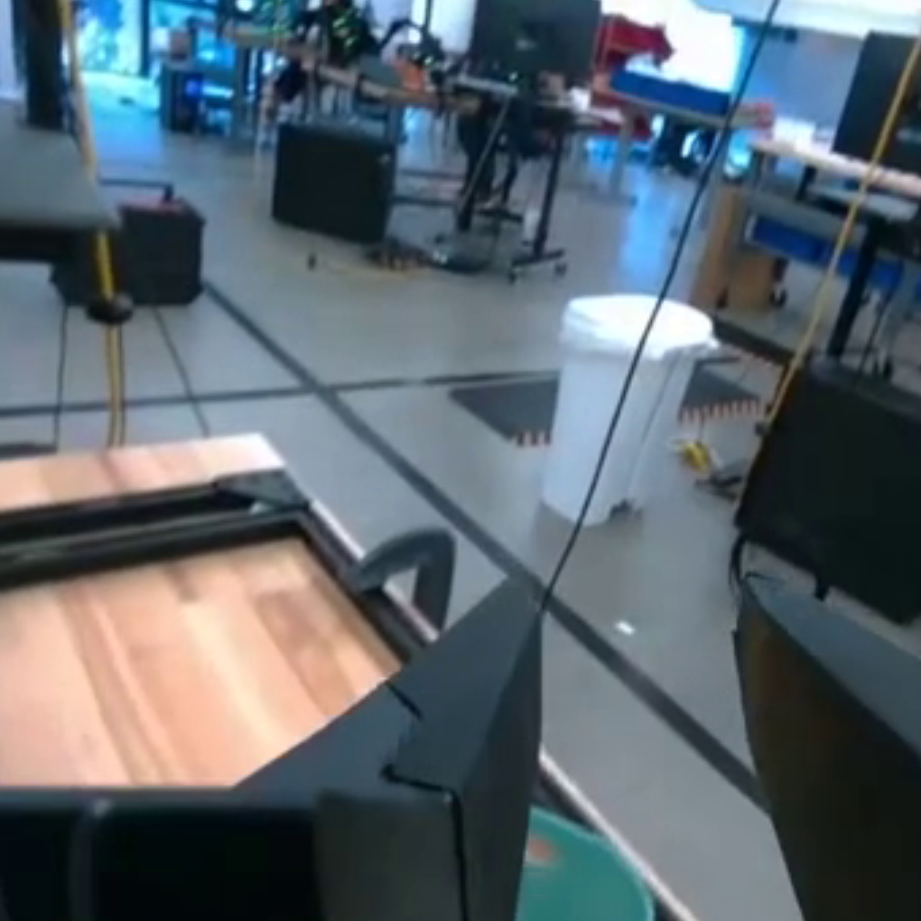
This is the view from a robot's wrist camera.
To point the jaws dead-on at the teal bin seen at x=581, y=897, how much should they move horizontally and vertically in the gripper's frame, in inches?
Move 0.1 in left and 10.9 in down.
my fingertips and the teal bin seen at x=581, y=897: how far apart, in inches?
It's 13.7 in.
